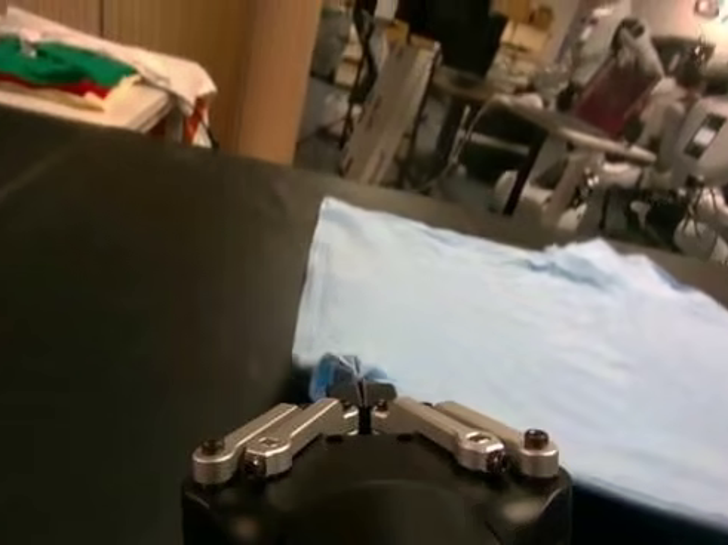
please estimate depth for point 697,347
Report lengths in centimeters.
About 53.7 centimeters

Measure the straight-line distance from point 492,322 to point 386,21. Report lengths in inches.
About 112.6 inches

